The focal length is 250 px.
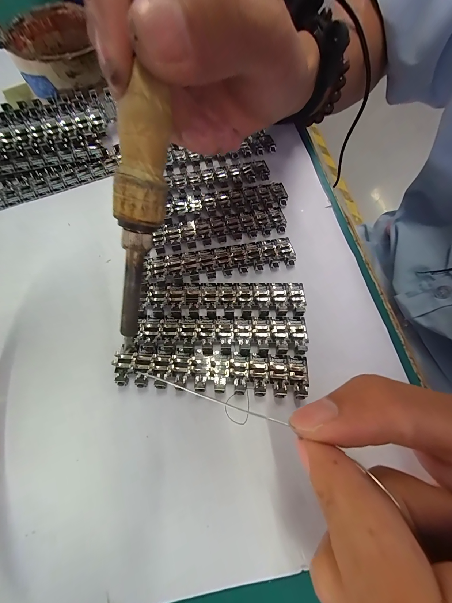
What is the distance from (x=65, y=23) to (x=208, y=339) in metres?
0.305

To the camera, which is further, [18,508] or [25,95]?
[25,95]

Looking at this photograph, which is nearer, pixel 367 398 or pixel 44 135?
pixel 367 398

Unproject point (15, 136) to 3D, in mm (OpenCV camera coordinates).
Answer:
(-158, -124, 187)

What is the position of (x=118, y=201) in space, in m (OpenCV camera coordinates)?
(-0.042, -0.039, 0.096)

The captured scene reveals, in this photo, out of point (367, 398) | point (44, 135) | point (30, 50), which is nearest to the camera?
point (367, 398)

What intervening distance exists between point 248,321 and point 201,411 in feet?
0.194

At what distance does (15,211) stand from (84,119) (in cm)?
8.9

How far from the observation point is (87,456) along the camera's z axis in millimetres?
131

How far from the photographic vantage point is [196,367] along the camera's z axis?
14.6 cm

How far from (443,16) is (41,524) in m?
0.434

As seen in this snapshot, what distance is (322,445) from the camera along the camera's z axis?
79 mm

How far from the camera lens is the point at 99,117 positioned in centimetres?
19.7

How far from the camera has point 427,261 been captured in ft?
0.925

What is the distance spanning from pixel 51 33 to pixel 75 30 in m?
0.021

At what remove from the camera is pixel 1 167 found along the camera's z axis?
0.189 metres

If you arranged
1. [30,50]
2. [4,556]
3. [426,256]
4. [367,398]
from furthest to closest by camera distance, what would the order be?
[426,256]
[30,50]
[4,556]
[367,398]

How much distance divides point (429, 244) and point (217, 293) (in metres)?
0.268

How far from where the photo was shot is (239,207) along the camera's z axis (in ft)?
0.629

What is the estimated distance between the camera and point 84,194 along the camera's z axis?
7.87 inches

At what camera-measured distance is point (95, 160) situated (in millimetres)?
201

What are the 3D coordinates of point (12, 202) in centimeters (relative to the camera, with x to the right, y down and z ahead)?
(-16.2, -7.5, 18.9)

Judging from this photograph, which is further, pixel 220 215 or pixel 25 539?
pixel 220 215
